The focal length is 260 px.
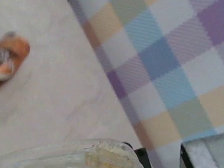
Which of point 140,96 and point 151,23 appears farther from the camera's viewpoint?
point 140,96

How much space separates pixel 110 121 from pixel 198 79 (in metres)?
0.240

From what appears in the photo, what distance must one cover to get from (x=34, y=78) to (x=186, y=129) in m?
0.423

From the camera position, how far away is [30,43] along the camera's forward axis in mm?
560

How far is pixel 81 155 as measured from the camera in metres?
0.082

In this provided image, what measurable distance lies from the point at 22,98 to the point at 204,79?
43.9 centimetres

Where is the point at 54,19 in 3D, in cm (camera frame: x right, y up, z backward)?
(-15.1, 16.8, -66.3)

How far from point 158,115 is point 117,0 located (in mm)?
342

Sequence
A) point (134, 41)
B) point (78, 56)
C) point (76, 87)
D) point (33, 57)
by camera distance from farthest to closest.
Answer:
point (134, 41)
point (78, 56)
point (76, 87)
point (33, 57)

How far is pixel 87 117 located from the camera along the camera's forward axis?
586 mm

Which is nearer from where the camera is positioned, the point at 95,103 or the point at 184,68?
the point at 95,103

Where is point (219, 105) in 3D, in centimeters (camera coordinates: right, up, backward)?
(25.5, -5.4, -65.1)

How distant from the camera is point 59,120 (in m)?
0.518

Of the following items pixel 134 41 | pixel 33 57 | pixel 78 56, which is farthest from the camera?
pixel 134 41

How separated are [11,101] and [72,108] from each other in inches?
5.87

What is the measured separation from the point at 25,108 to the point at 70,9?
378 millimetres

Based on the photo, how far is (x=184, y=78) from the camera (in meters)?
0.686

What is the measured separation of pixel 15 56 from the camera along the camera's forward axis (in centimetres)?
43.3

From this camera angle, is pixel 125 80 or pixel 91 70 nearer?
pixel 91 70

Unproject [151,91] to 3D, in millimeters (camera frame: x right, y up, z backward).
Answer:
(107, -22, -737)

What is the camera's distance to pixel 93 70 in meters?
0.685

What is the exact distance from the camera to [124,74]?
774mm

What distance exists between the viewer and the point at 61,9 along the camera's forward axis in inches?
27.91
